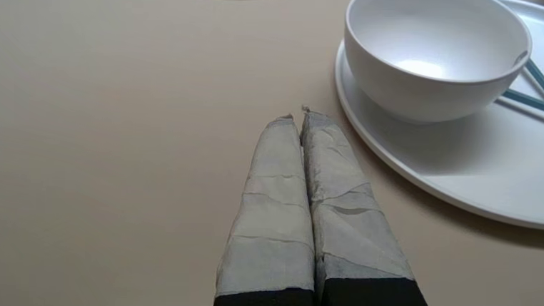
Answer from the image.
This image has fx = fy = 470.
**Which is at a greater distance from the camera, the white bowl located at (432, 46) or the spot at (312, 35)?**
the spot at (312, 35)

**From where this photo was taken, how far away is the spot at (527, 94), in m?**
around 0.35 m

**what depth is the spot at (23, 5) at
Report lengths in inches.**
around 17 in

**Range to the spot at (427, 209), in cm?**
around 29 cm

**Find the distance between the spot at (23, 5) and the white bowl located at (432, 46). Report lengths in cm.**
around 36 cm

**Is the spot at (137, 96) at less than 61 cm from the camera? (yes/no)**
yes

